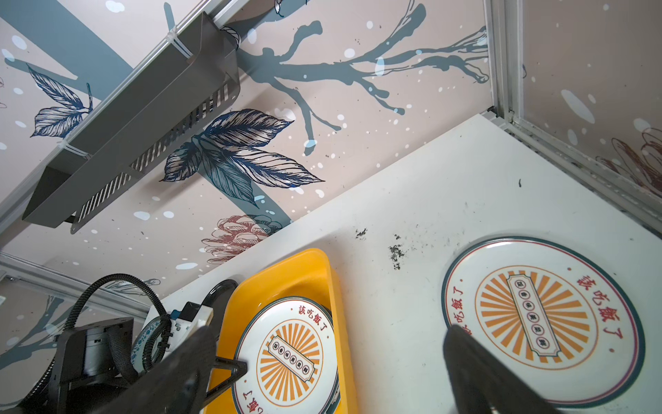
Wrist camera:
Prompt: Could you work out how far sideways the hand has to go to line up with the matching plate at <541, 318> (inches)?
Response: right: 10.0 in

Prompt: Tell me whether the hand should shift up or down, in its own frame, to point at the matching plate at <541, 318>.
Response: down

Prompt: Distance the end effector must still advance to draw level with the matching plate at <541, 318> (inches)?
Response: 5.2 in

